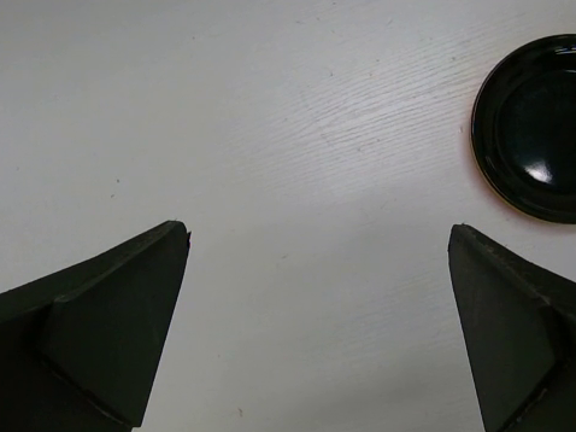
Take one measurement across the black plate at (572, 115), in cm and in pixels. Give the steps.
Physical span ≈ 14.8 cm
Edges: (572, 35), (572, 222)
Span in the image = 222 − 35 = 187 px
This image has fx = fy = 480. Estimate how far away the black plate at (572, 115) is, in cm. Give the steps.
Depth = focal length × physical span / span in the image = 480 × 14.8 / 187 = 38.0 cm
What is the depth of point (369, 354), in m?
0.41
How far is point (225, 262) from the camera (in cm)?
43.1
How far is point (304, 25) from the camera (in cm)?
43.7
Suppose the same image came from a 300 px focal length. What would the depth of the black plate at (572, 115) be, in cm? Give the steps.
Depth = focal length × physical span / span in the image = 300 × 14.8 / 187 = 23.7 cm
